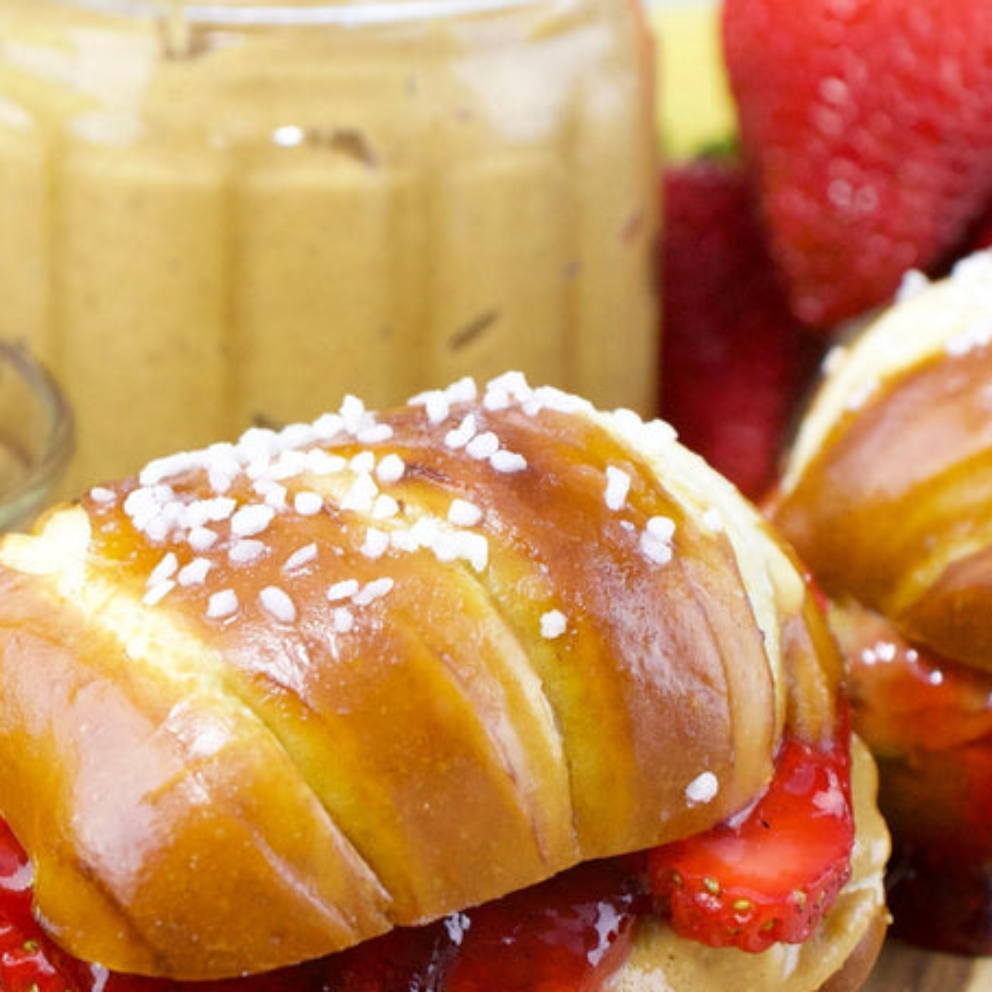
The glass jar of peanut butter at <300, 138> or the whole strawberry at <726, 326>: which one is nearer the camera?

the glass jar of peanut butter

